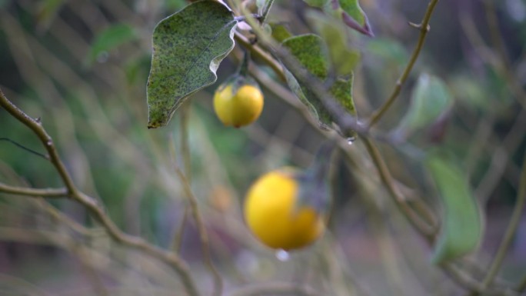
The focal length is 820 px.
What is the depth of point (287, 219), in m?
0.288
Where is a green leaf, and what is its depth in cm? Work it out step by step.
Location: (454, 211)
Edge pixels: (445, 158), (461, 256)
Apparent span = sqrt((461 - 445)**2 + (256 - 158)**2) = 99 px
Physical span ~ 3.5 cm
Depth = focal length * physical span / apparent span = 820 * 3.5 / 99 = 29.0 cm
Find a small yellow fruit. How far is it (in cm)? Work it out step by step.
Location: (281, 212)
Edge pixels: (256, 181), (306, 244)
Apparent span = sqrt((306 - 256)**2 + (244 - 181)**2) = 80 px
Physical span ~ 2.9 cm
Depth = focal length * physical span / apparent span = 820 * 2.9 / 80 = 29.7 cm
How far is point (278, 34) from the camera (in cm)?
22.8
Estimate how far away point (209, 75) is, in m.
0.201
